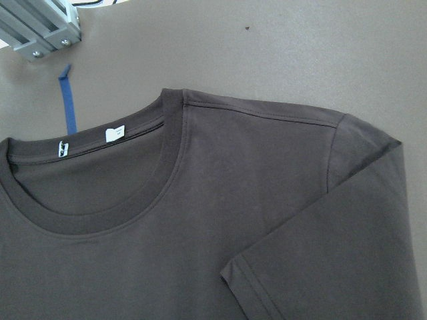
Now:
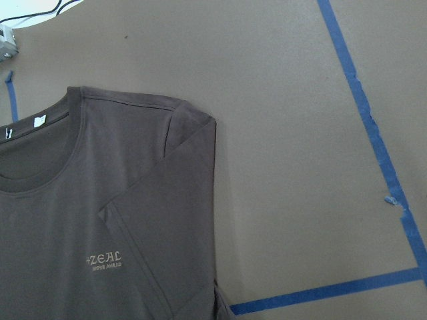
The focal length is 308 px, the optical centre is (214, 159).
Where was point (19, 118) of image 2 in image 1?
[78, 128]
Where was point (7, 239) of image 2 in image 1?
[56, 305]
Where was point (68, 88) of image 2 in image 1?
[163, 90]
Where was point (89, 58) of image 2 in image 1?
[190, 52]
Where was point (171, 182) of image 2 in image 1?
[339, 229]
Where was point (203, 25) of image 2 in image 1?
[365, 18]
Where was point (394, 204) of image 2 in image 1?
out of view
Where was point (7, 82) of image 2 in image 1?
[60, 79]
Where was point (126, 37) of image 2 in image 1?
[247, 28]
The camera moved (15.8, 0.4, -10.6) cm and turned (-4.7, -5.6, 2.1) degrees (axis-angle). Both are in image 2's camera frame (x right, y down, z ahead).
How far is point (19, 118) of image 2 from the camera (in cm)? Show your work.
Same point in image 1: (78, 128)
Lens distortion: small
Without the rotation = (78, 128) rotated by (4.7, 5.6, -2.1) degrees = (110, 108)
Disparity in x = 110 - 19 = 91 px
Pixels from centre = 110 - 214 = -104 px
Depth = (focal length × move right - pixels from centre × move ahead) / disparity = (308 × 15.8 - (-104) × (-10.6)) / 91 = (4866.4 - 1102.4) / 91 = 3764 / 91 = 41.4 cm
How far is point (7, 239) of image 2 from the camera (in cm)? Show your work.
Same point in image 1: (56, 305)
Lens distortion: small
Without the rotation = (56, 305) rotated by (4.7, 5.6, -2.1) degrees = (101, 275)
Disparity in x = 101 - 7 = 94 px
Pixels from centre = 101 - 214 = -113 px
Depth = (focal length × move right - pixels from centre × move ahead) / disparity = (308 × 15.8 - (-113) × (-10.6)) / 94 = (4866.4 - 1197.8) / 94 = 3668.6 / 94 = 39.0 cm
